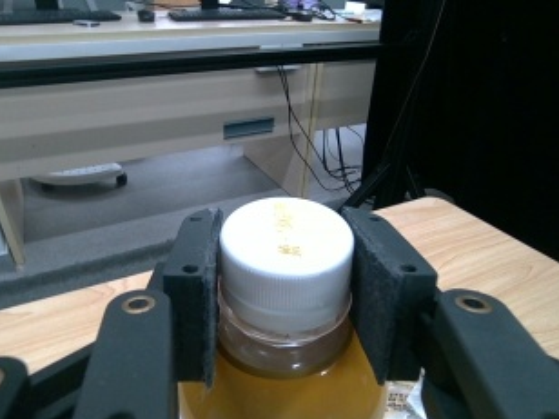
Q: If you rotated this photo by 180 degrees, would the white cap seen at (x=285, y=236) be the lower of the two, compared with the bottle seen at (x=294, y=385)?
A: Yes
Q: If this image loads line by line from the bottom up, which of the white cap seen at (x=285, y=236) or the bottle seen at (x=294, y=385) appears on screen first?
A: The bottle
